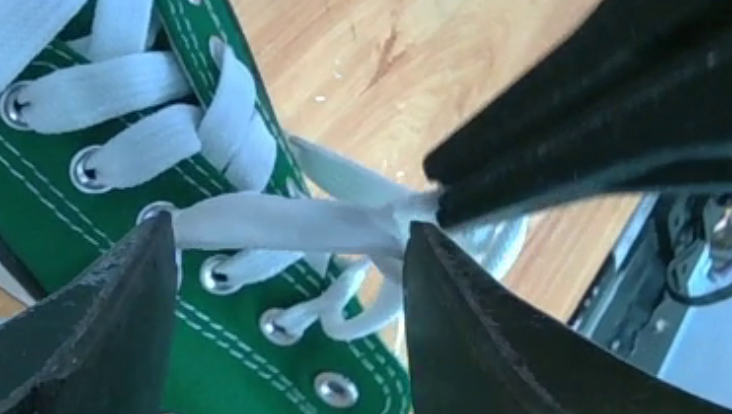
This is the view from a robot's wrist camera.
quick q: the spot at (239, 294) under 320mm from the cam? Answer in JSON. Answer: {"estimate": true}
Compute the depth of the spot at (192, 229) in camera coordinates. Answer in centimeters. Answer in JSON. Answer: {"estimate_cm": 15.7}
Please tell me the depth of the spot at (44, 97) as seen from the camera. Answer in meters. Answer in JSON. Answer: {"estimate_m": 0.148}
